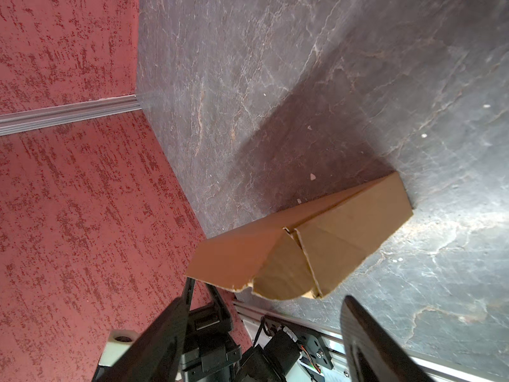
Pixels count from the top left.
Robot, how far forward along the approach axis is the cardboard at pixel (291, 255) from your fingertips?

3.2 centimetres

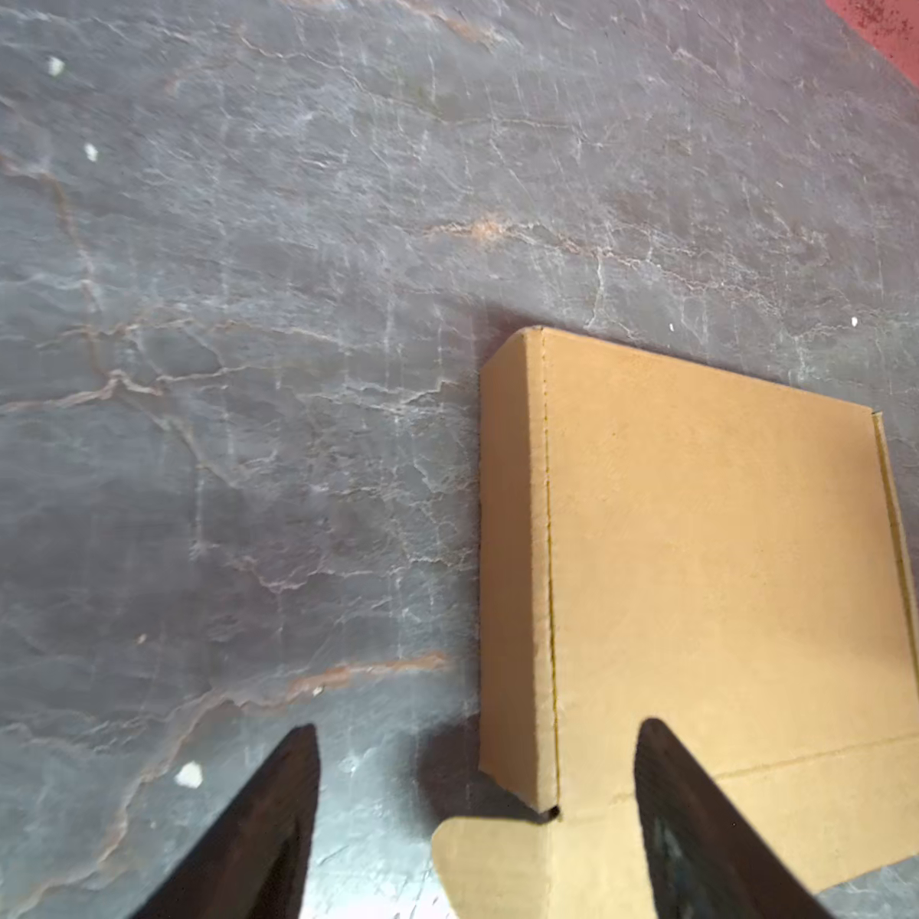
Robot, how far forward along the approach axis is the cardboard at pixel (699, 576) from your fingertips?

8.6 centimetres

